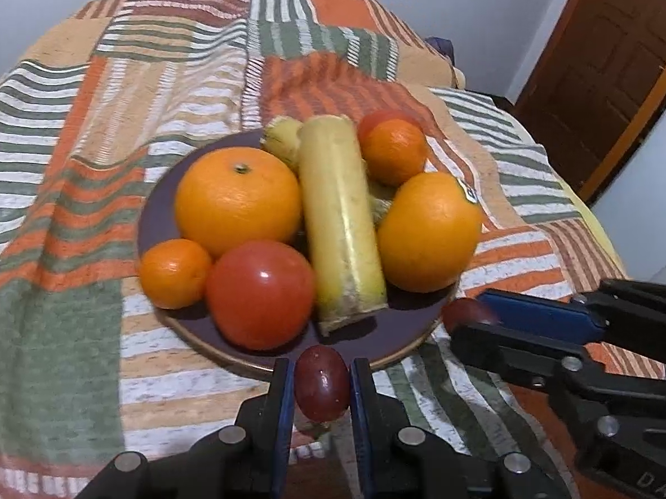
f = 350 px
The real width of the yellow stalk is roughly 1.3 in.
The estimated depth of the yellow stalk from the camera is 6.0 in.
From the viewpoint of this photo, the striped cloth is 6.3 in away.
